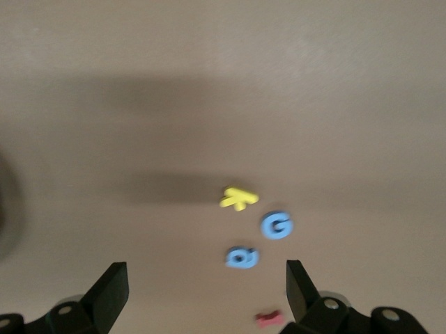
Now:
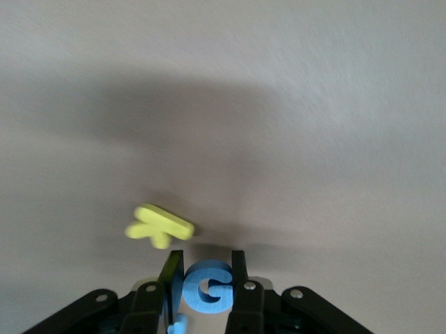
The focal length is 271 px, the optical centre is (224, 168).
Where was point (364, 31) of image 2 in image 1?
[340, 78]
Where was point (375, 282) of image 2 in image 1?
[364, 213]
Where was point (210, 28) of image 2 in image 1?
[257, 87]
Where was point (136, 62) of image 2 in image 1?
[219, 110]
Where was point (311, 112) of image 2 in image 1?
[317, 123]
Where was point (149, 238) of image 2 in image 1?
[233, 205]
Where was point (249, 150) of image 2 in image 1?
[285, 149]
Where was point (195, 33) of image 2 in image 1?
[249, 90]
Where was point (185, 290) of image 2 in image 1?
[262, 229]
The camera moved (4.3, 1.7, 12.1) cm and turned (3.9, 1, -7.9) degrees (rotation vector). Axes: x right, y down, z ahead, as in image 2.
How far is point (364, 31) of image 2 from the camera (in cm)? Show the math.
Match in image 1: (340, 78)
Lens distortion: small
Corrected for the turn = (340, 78) rotated by (-3.9, -1, 7.9) degrees = (342, 114)
Disparity in y = 114 − 31 = 83 px
Pixels from centre = 114 − 168 = -54 px
Depth = (focal length × move down − pixels from centre × move ahead) / disparity = (271 × 1.7 − (-54) × 12.1) / 83 = (460.7 − (-653.4)) / 83 = 1114.1 / 83 = 13.4 cm
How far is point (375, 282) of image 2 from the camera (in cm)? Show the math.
Match in image 1: (364, 213)
Lens distortion: small
Corrected for the turn = (364, 213) rotated by (-3.9, -1, 7.9) degrees = (351, 250)
Disparity in y = 250 − 282 = -32 px
Pixels from centre = 250 − 168 = 82 px
Depth = (focal length × move down − pixels from centre × move ahead) / disparity = (271 × 1.7 − 82 × 12.1) / (-32) = (460.7 − 992.2) / (-32) = -531.5 / (-32) = 16.6 cm
